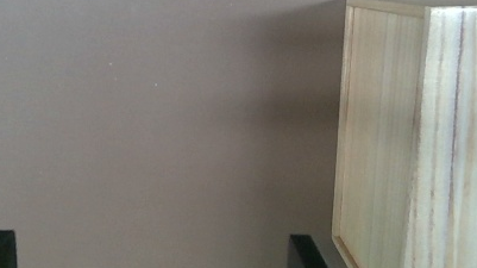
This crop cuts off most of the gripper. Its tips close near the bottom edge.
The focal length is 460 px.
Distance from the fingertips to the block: 0.380 m.
